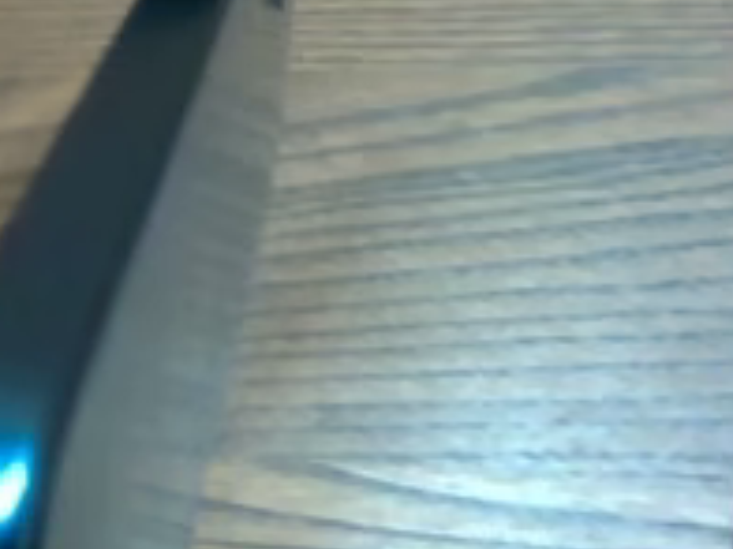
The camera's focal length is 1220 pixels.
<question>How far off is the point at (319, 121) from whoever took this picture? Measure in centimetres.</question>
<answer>37.2 centimetres</answer>
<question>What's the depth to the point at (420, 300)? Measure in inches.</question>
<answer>13.9 inches</answer>
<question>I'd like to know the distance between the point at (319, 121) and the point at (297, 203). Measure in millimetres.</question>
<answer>27 millimetres</answer>
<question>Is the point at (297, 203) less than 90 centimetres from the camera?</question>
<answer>yes</answer>
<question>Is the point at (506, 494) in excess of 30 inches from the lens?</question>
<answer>no</answer>
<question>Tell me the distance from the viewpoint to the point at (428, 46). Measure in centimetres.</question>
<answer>37.8 centimetres</answer>
